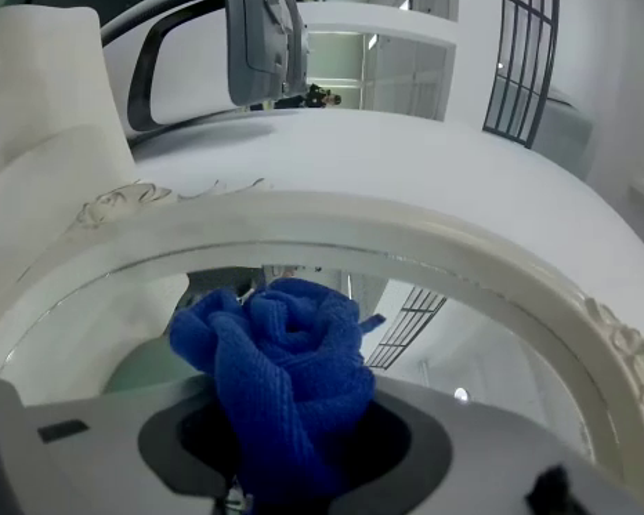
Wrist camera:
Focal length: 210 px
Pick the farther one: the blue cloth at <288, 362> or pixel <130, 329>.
Pixel <130, 329>.
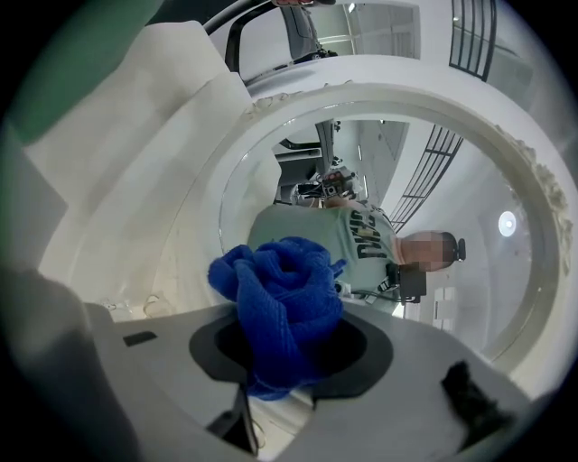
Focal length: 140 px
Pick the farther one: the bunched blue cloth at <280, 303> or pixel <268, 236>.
Pixel <268, 236>.
